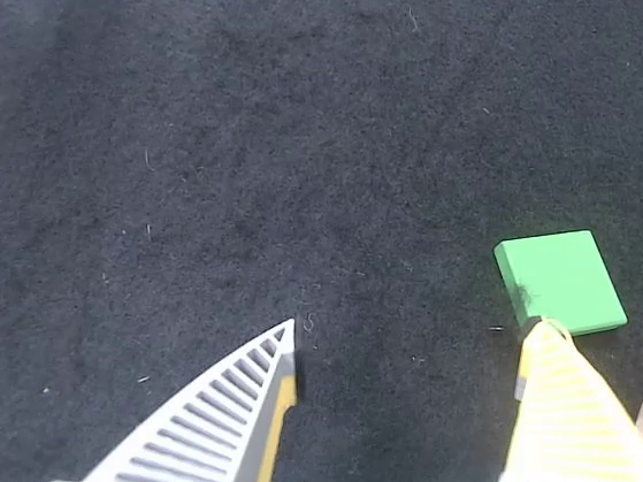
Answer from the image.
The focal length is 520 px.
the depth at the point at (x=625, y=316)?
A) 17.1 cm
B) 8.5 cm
A

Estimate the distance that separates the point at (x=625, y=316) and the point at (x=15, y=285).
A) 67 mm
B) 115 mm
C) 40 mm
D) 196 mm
D

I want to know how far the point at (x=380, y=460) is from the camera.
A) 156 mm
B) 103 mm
A

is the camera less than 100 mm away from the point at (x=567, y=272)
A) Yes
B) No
B

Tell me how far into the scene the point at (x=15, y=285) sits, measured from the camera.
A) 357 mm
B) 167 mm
B

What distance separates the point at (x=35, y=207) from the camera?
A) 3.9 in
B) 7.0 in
B

